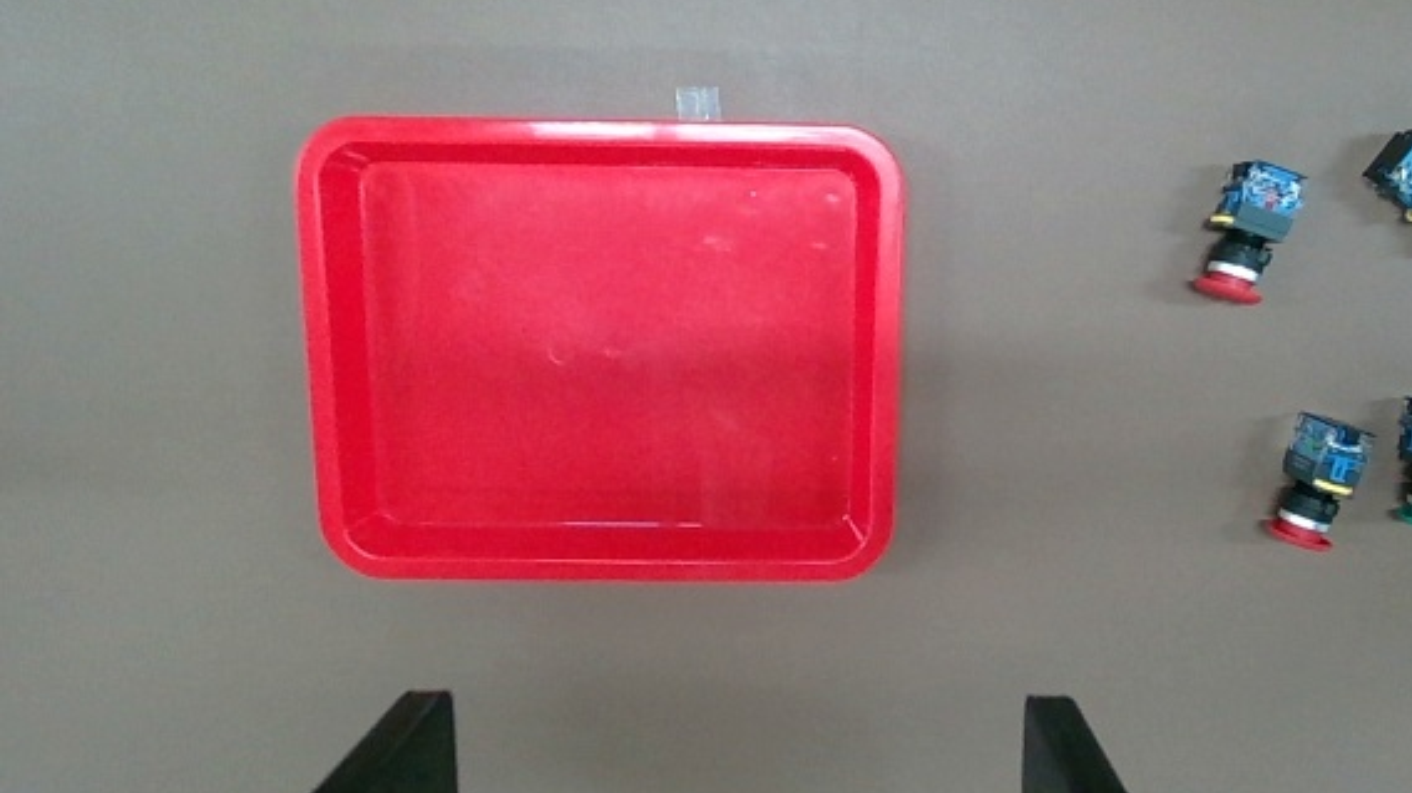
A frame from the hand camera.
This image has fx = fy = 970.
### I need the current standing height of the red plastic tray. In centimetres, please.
2.9

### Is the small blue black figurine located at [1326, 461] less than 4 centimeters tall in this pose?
Yes.

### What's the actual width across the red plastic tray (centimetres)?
33.0

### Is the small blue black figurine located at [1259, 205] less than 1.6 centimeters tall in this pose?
No.

